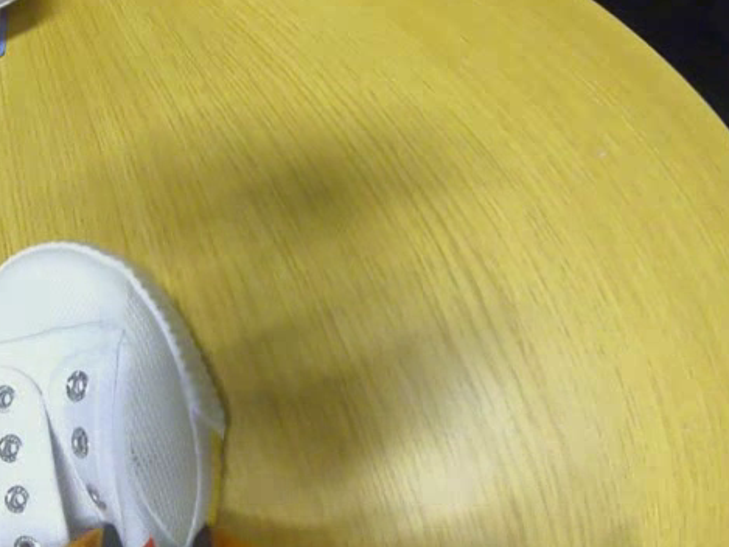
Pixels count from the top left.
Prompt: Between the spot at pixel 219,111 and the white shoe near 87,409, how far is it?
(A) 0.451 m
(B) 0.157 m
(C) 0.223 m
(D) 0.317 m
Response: B

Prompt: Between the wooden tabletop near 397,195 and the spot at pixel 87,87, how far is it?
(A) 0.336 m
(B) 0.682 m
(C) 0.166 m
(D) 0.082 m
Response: C

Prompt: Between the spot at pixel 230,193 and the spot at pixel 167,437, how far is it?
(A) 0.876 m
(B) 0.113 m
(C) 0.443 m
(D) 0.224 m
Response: B

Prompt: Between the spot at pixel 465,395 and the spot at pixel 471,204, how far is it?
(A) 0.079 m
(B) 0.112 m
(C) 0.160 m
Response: A

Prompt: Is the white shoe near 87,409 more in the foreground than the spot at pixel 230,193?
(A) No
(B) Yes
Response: B

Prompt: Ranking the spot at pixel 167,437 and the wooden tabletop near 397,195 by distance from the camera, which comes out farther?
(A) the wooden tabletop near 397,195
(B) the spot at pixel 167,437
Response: A

